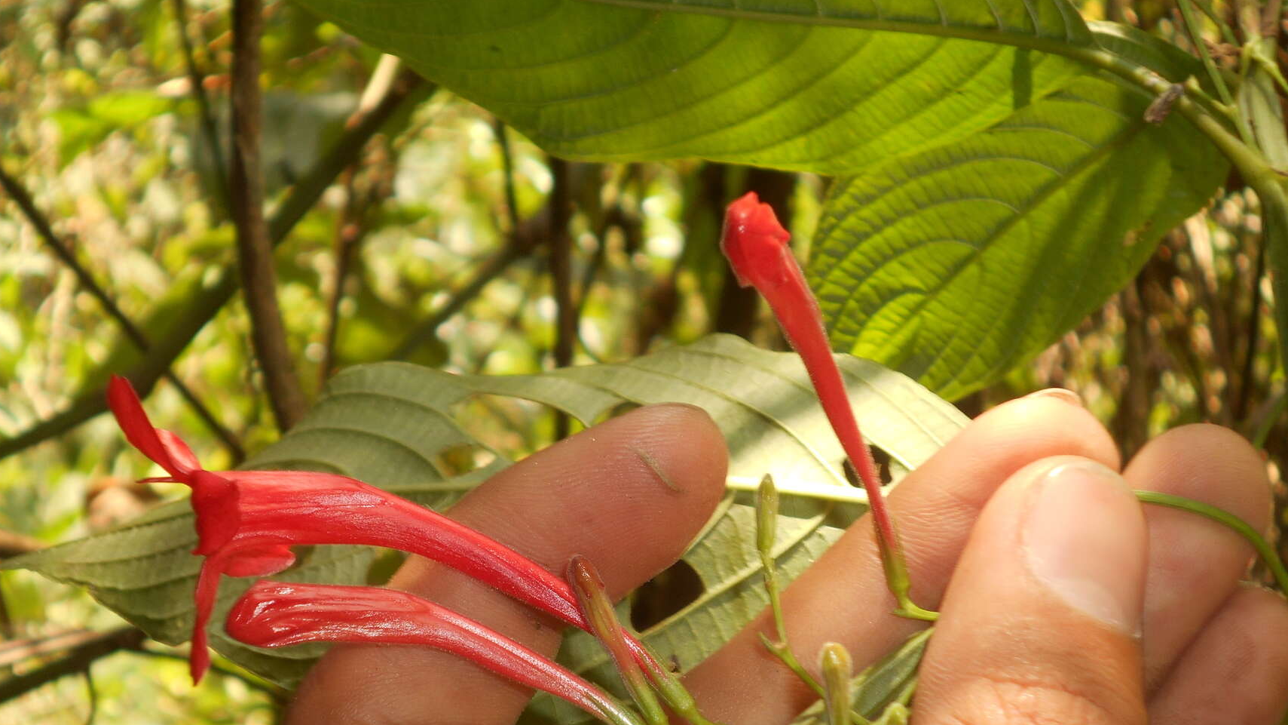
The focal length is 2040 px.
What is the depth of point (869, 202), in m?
0.235
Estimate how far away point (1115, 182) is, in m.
0.229
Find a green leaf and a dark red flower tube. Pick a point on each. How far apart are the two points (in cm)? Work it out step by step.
Green leaf: at (431, 429), depth: about 23.1 cm
Dark red flower tube: at (321, 515), depth: about 20.9 cm
Offset in the image plane: about 1.4 cm
Depth offset = 23.1 - 20.9 = 2.2 cm
Distance = sqrt(offset in the image plane^2 + depth offset^2) = sqrt(1.4^2 + 2.2^2) = 2.6 cm
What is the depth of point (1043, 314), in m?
0.240
